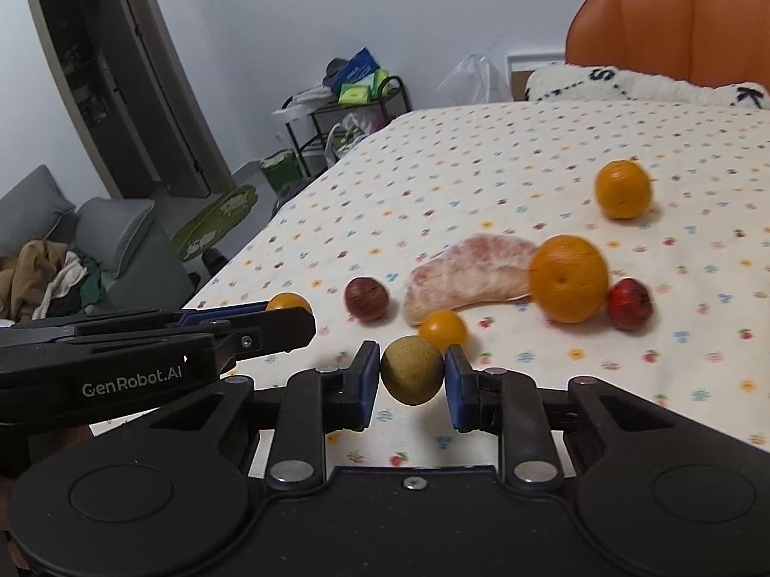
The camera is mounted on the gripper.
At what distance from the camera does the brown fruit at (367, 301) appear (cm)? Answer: 23.3 centimetres
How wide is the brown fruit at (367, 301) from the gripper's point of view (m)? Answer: 0.027 metres
